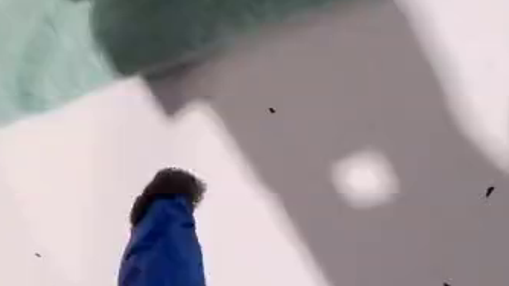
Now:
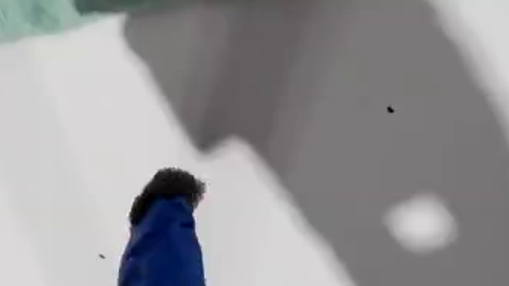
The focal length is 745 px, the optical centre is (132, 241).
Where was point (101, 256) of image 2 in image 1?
[39, 249]
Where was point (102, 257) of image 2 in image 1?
[40, 250]
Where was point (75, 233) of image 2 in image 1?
[13, 229]
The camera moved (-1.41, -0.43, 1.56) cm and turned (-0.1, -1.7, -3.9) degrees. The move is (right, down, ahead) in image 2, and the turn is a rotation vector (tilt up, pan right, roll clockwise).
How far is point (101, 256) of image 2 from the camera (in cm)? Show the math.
Same point in image 1: (39, 249)
Lens distortion: small
Without the rotation = (39, 249) rotated by (0.1, 1.7, 3.9) degrees = (61, 242)
Parallax in x = 61 - 101 = -40 px
Pixels from centre = 61 - 132 = -71 px
Depth = (focal length * move right - pixels from centre * move ahead) / parallax = (745 * (-1.41) - (-71) * 1.56) / (-40) = (-1050.45 - (-110.76)) / (-40) = -939.69 / (-40) = 23.5 cm
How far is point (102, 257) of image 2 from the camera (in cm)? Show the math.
Same point in image 1: (40, 250)
Lens distortion: small
Without the rotation = (40, 250) rotated by (0.1, 1.7, 3.9) degrees = (62, 243)
Parallax in x = 62 - 102 = -40 px
Pixels from centre = 62 - 132 = -70 px
Depth = (focal length * move right - pixels from centre * move ahead) / parallax = (745 * (-1.41) - (-70) * 1.56) / (-40) = (-1050.45 - (-109.2)) / (-40) = -941.25 / (-40) = 23.5 cm
